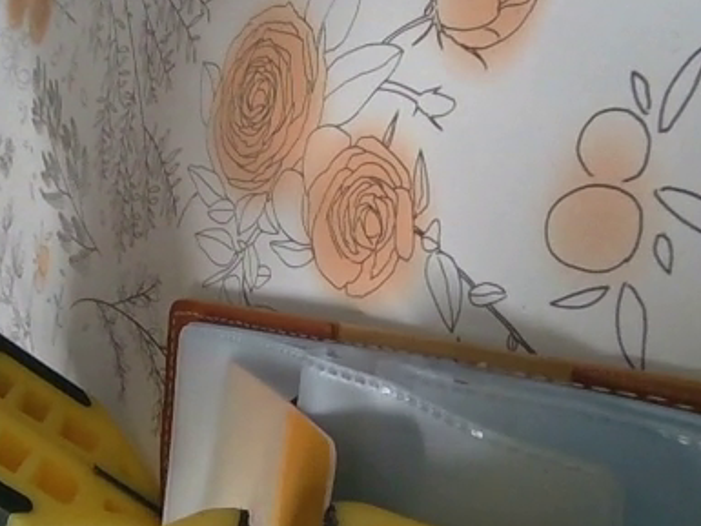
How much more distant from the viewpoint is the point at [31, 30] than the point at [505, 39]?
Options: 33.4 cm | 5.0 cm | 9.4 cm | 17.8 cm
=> 17.8 cm
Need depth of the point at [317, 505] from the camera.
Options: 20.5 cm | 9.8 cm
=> 9.8 cm
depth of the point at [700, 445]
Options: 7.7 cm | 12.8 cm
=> 7.7 cm
